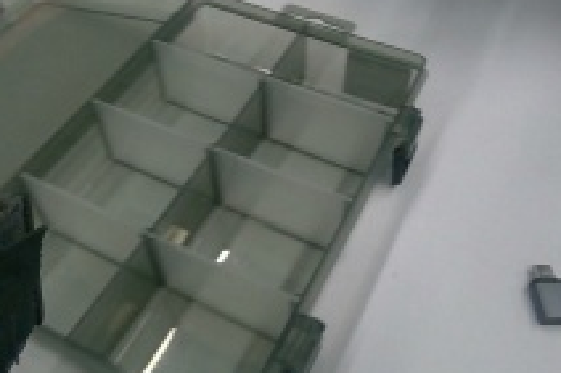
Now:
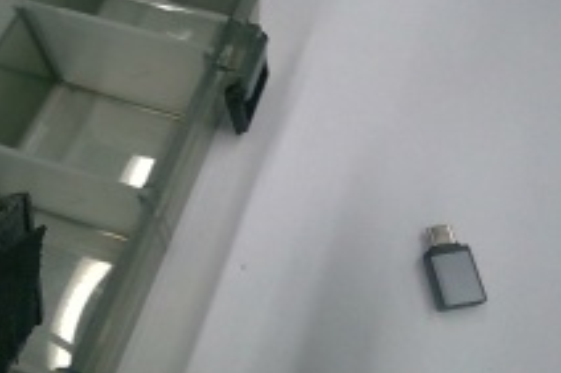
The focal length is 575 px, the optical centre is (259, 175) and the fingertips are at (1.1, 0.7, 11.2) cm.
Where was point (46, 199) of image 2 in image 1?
[260, 206]
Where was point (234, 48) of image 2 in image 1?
[404, 122]
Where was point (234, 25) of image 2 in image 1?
[403, 107]
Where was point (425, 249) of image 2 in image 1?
[530, 280]
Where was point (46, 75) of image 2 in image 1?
[258, 131]
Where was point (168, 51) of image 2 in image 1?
[360, 118]
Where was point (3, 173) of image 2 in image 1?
[240, 183]
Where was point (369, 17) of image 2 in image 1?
[490, 119]
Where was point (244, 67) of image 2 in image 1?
[408, 136]
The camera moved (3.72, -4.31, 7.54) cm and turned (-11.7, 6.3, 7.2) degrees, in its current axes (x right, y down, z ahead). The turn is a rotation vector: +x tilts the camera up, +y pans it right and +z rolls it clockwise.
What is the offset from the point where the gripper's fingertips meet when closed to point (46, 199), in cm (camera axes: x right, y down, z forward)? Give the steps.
In image 1: (260, 206)
Lens distortion: small
With the camera's turn undone = (260, 206) rotated by (11.7, -6.3, -7.2) degrees = (193, 92)
Disparity in x = 193 - 46 = 147 px
Pixels from centre = 193 - 259 = -66 px
Depth = (focal length * move right - pixels from centre * move ahead) / disparity = (575 * 3.72 - (-66) * 7.54) / 147 = (2139 - (-497.64)) / 147 = 2636.64 / 147 = 17.9 cm
Right of the camera = (x - centre x) * depth / focal length = (46 - 259) * 17.9 / 575 = -6.6 cm
Down from the camera = (y - centre y) * depth / focal length = (199 - 175) * 17.9 / 575 = 0.7 cm
Offset = (right, down, depth) - fingertips = (-6.6, 0.7, 17.9) - (1.1, 0.7, 11.2) = (-7.7, 0.0, 6.7) cm
Between the fingers? no
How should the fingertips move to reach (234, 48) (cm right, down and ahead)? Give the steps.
In image 1: (404, 122)
Lens distortion: small
With the camera's turn undone = (404, 122) rotated by (11.7, -6.3, -7.2) degrees = (328, -12)
Disparity in x = 328 - 234 = 94 px
Pixels from centre = 328 - 259 = 69 px
Depth = (focal length * move right - pixels from centre * move ahead) / disparity = (575 * 3.72 - 69 * 7.54) / 94 = (2139 - 520.26) / 94 = 1618.74 / 94 = 17.2 cm
Right of the camera = (x - centre x) * depth / focal length = (234 - 259) * 17.2 / 575 = -0.7 cm
Down from the camera = (y - centre y) * depth / focal length = (48 - 175) * 17.2 / 575 = -3.8 cm
Offset = (right, down, depth) - fingertips = (-0.7, -3.8, 17.2) - (1.1, 0.7, 11.2) = (-1.8, -4.5, 6.0) cm
Between the fingers? no
